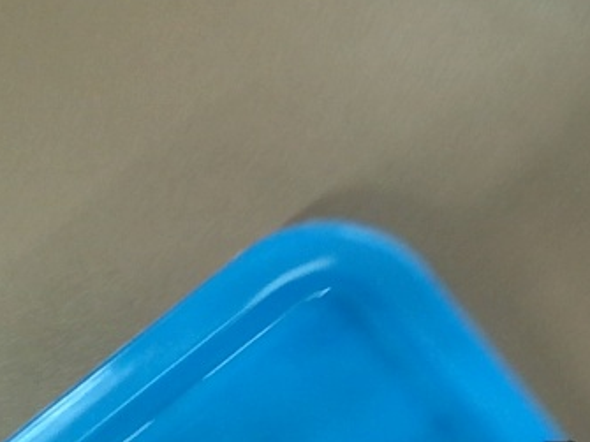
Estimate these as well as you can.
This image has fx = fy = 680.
If I'm looking through this camera, how far away is the point at (201,266)? Roughly is fine.
about 23 cm

Please report the distance between the lens and the point at (361,381). Roughly is fine.
about 23 cm

Where along the depth axis is the point at (527,147), counting from the camera? Roughly is fine.
about 22 cm

Depth of the point at (476,423) from the viewer? Roughly is fine.
about 21 cm

what depth is the point at (22,13) at
Roughly is fine.
about 23 cm

